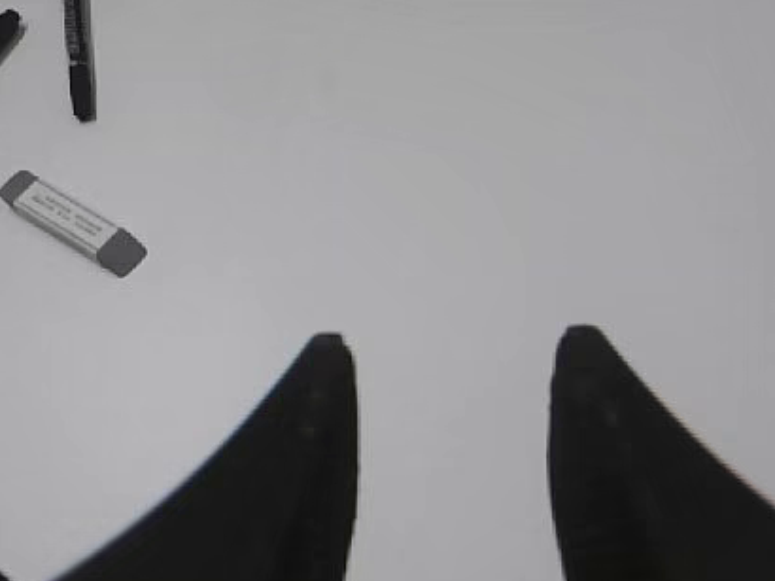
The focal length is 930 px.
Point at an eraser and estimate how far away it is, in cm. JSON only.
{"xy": [74, 220], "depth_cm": 35.7}
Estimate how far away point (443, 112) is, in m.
0.407
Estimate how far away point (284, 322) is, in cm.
34.9
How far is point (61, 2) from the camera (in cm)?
43.2
